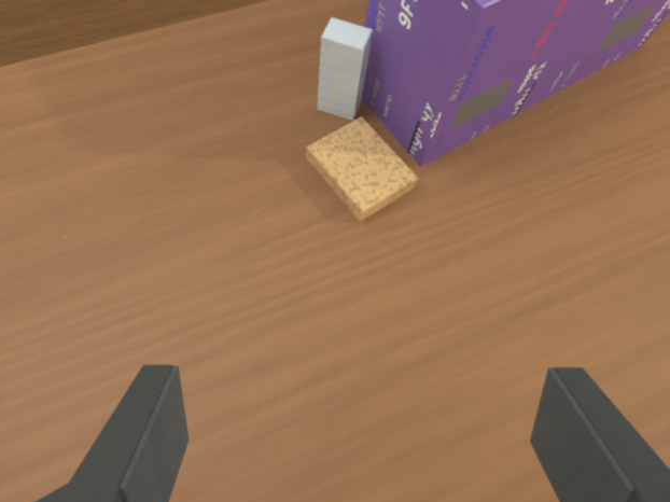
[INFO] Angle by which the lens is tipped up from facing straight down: 26°
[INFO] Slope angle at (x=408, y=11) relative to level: 90°
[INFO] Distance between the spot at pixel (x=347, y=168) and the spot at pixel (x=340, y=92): 5.4 cm
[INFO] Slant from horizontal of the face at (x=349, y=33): 0°
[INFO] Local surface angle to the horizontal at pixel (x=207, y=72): 0°
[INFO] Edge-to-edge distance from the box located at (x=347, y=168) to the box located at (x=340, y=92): 0.8 cm
